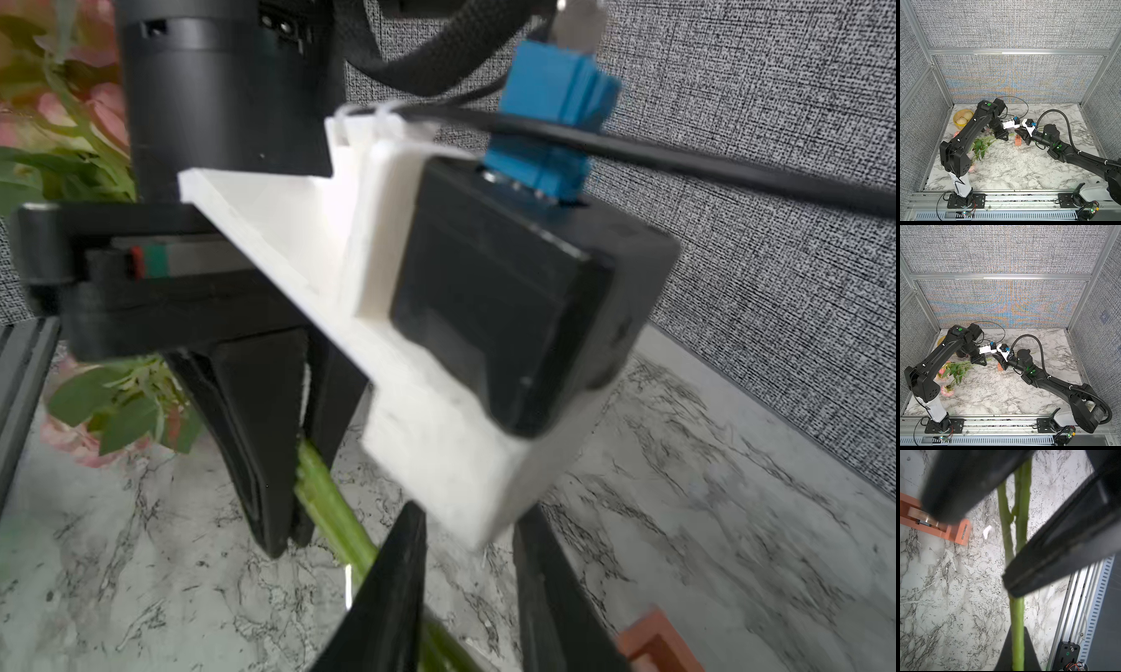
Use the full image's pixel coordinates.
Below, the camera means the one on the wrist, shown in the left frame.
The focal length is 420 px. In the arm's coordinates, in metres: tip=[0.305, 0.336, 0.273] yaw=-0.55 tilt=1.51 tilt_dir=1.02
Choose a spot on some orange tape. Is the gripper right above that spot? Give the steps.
Orange tape: pixel (659, 646)
Going straight down, the gripper lands at: (475, 526)
Error right in the image: about 0.127 m
Error up in the image: about 0.064 m (measured in the arm's xy plane; from this camera angle, the point appears below the landing spot)
Image right, in the arm's axes = (cos(yaw), sin(yaw)) = (cos(-0.55), sin(-0.55)) = (0.853, -0.523)
Image up, in the arm's axes = (-sin(yaw), cos(yaw)) = (0.523, 0.853)
Move = error right * image right + error up * image up = 0.127 * (0.853, -0.523) + 0.064 * (0.523, 0.853) = (0.142, -0.012) m
New position = tip + move = (0.305, 0.336) + (0.142, -0.012) = (0.447, 0.324) m
Distance to move = sqrt(0.142^2 + (-0.012)^2) = 0.143 m
Lined up (within 0.02 m)? 0.143 >= 0.02, so no
